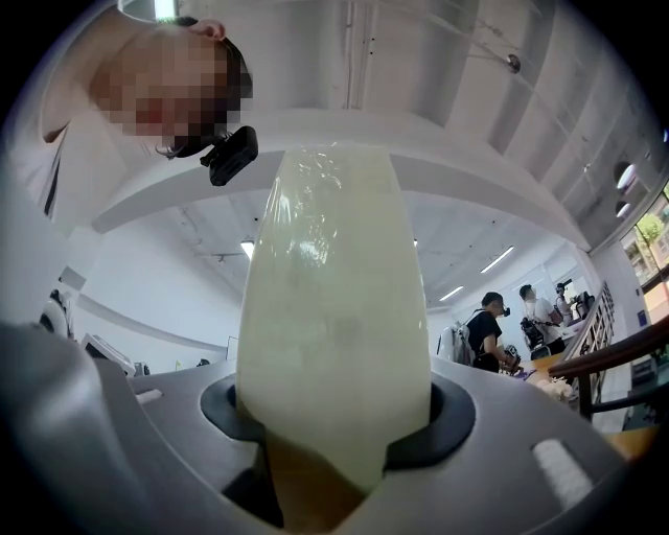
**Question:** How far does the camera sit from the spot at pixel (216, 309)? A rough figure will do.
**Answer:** 344 cm

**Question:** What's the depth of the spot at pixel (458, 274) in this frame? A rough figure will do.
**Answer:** 522 cm

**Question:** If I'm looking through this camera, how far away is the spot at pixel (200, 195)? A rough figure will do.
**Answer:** 80 cm

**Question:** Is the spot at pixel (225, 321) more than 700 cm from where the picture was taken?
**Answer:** nope

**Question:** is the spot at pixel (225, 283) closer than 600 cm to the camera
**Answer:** yep

